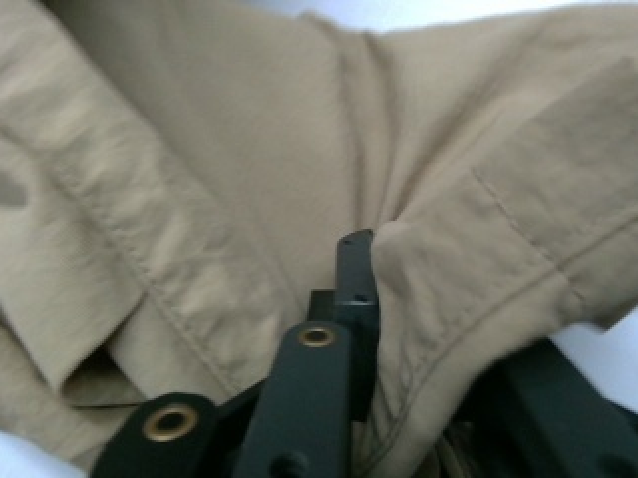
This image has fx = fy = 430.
[INFO] 3D distance between point (70, 88) and point (106, 265) (millimeters): 49
[INFO] sensor-to-point (162, 277) distance (millimeters): 101
[INFO] point (423, 249) to point (162, 277) dist (millimeters): 61
[INFO] point (511, 156) distance from viewpoint (millimeters): 66
[INFO] point-to-point distance point (321, 210)–point (329, 42) (millimeters): 77
[INFO] relative depth point (329, 42) wrt point (106, 265) (millimeters): 67
[INFO] point (70, 88) depth estimate (millimeters): 116
[INFO] depth reading for point (423, 249) (millimeters): 74
